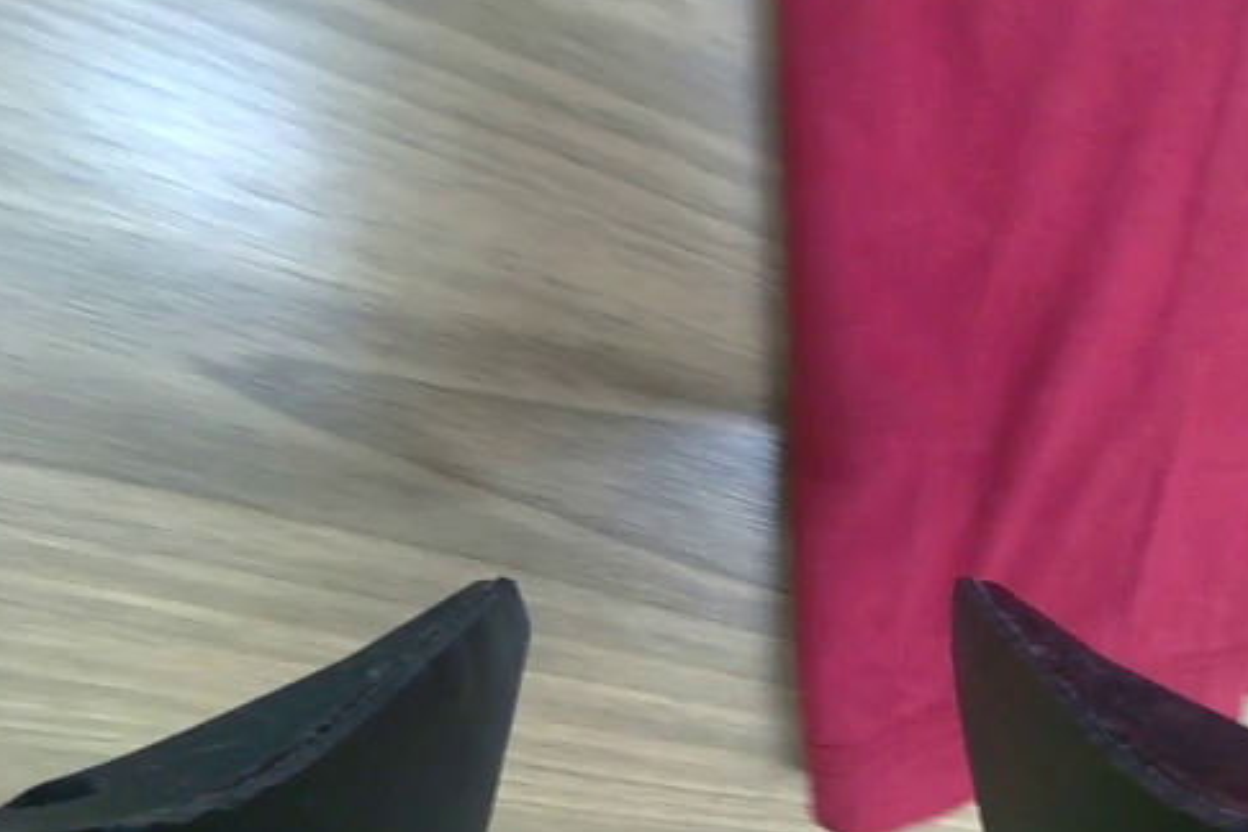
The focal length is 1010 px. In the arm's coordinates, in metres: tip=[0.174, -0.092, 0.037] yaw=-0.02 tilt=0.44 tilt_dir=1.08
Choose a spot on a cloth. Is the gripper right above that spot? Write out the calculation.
Cloth: at (1187, 168)
Where the gripper would land: (703, 500)
Error right in the picture ≈ 0.084 m
Error up in the picture ≈ 0.053 m
Picture right, in the arm's axes = (cos(yaw), sin(yaw)) = (cos(-0.02), sin(-0.02)) = (1.000, -0.020)
Picture up, in the arm's axes = (-sin(yaw), cos(yaw)) = (0.020, 1.000)
Move = error right · picture right + error up · picture up = 0.084 · (1.000, -0.020) + 0.053 · (0.020, 1.000) = (0.085, 0.051) m
Goal = tip + move = (0.174, -0.092) + (0.085, 0.051) = (0.259, -0.041) m
Distance to move = √(0.085² + 0.051²) = 0.099 m
Lined up (within 0.02 m)? 0.099 ≥ 0.02, so no
